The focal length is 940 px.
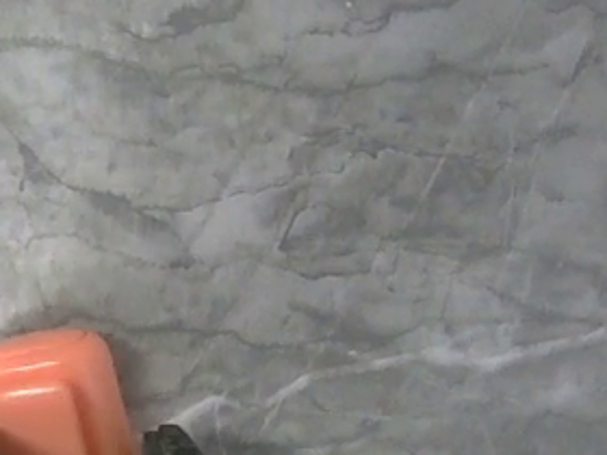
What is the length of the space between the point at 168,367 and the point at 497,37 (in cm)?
7.1

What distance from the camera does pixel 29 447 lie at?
13.8 cm

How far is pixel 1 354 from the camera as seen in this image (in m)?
0.142

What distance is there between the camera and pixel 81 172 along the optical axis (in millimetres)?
149

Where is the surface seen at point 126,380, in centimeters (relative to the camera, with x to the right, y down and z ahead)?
(-3.0, 2.6, 15.5)

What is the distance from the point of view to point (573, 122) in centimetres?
15.2

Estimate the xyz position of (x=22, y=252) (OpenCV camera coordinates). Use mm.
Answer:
(-46, 4, 151)

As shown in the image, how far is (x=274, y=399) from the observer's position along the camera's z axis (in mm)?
157

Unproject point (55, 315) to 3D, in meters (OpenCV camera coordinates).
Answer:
(-0.041, 0.014, 0.153)

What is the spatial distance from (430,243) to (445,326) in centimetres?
1.4

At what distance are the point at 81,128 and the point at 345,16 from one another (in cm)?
4.3

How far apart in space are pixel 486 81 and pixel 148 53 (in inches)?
1.99

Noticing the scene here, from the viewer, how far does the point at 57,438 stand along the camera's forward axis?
5.41 inches

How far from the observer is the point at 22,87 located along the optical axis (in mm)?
147

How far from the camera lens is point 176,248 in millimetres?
152

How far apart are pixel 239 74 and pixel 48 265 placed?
4.3 cm

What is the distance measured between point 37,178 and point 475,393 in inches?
3.09

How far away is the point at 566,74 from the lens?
0.151 metres
